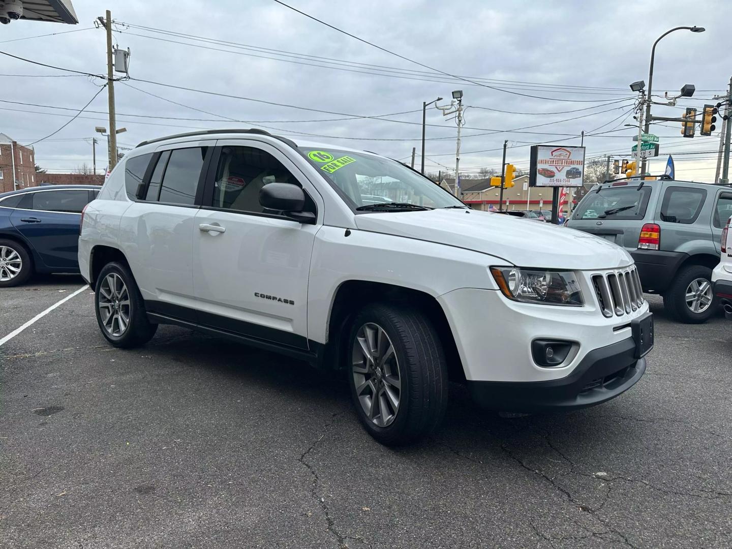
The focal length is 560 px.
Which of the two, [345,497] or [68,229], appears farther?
[68,229]

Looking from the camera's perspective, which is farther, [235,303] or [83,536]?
[235,303]

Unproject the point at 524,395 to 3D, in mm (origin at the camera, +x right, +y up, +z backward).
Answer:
(781, -596, -2764)

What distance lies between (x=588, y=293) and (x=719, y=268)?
11.6ft

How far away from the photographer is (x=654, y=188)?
6.99m

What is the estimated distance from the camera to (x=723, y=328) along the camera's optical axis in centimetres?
671

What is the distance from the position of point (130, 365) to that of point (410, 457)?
286 cm

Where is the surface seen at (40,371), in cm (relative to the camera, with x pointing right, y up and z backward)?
(-271, -81, -467)

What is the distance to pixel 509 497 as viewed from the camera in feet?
8.91

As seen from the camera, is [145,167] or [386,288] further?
[145,167]

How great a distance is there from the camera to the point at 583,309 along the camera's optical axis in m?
2.82

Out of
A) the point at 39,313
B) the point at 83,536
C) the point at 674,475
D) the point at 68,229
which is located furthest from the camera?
the point at 68,229

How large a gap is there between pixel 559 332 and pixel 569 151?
20069 millimetres

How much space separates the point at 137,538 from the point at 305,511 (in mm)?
718

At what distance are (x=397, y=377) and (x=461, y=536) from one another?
928 millimetres

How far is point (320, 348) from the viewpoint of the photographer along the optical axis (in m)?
3.48

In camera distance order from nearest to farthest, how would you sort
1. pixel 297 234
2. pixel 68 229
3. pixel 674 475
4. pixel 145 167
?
pixel 674 475 < pixel 297 234 < pixel 145 167 < pixel 68 229

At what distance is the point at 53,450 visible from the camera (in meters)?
3.18

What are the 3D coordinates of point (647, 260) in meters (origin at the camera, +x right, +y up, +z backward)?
(3.38, 0.17, -6.72)

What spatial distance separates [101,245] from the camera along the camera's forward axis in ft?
17.2

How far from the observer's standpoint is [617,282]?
3086 mm

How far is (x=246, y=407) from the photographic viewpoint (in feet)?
12.6

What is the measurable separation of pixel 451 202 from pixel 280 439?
216 cm
